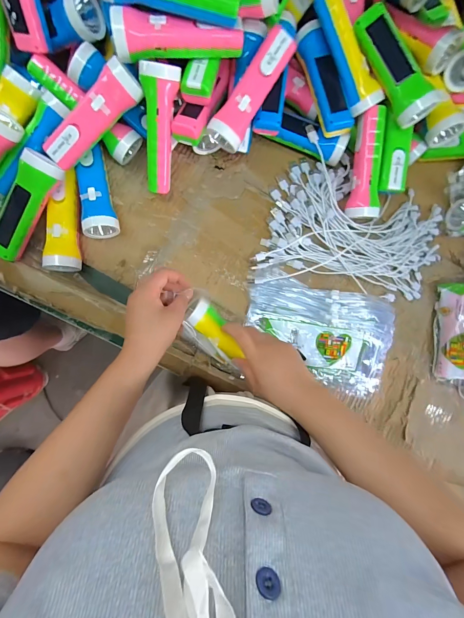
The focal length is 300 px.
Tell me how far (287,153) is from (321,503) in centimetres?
51.7

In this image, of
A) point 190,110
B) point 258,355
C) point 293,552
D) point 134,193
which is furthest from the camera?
point 134,193

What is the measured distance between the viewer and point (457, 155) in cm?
53.2

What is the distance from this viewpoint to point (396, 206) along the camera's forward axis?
1.731 feet

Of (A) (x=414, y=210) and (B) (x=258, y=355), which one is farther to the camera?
(A) (x=414, y=210)

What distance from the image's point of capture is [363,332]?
501mm

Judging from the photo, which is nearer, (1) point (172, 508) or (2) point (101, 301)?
(1) point (172, 508)

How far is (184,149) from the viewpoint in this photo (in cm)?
50.0

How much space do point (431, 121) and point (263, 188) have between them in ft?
0.933

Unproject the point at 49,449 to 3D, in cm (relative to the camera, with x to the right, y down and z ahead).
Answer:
(-17.9, 13.8, 29.1)

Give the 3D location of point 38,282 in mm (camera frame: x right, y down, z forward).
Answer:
(-299, -41, 456)

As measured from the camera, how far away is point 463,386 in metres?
0.536

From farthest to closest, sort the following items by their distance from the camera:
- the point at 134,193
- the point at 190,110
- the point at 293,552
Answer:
the point at 134,193
the point at 190,110
the point at 293,552

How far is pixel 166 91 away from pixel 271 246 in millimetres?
264

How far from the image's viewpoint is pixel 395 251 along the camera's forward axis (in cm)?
50.1

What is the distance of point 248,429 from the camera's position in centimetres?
29.1

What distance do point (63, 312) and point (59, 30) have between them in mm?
400

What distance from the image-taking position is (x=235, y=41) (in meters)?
0.382

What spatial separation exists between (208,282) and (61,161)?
0.900ft

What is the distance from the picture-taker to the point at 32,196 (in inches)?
16.57

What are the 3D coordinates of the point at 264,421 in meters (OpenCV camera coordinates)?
(0.037, 0.131, 0.343)

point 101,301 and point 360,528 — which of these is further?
point 101,301

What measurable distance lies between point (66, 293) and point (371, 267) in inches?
19.75
